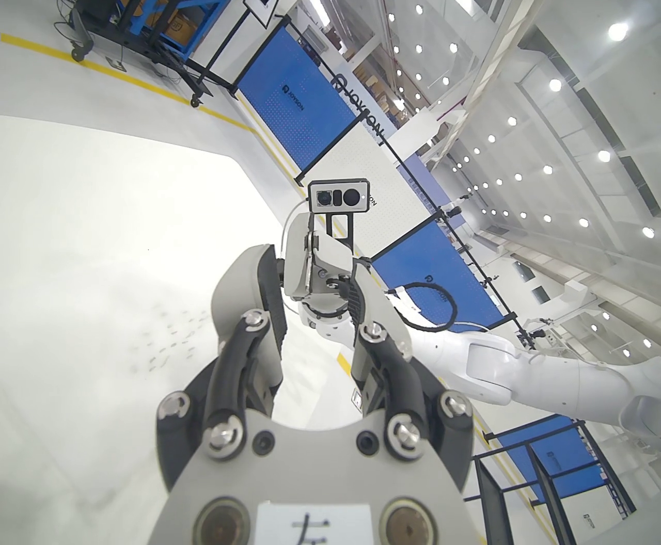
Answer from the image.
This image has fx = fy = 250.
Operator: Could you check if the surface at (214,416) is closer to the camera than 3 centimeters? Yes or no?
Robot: no
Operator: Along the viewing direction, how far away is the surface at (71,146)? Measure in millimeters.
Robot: about 320 millimeters
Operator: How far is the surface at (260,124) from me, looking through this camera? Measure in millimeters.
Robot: about 3206 millimeters
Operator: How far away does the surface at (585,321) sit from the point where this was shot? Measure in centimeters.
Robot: about 431.9 centimeters
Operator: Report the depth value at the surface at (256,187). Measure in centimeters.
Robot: about 232.1 centimeters
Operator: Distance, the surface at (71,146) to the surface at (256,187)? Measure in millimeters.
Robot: about 2114 millimeters
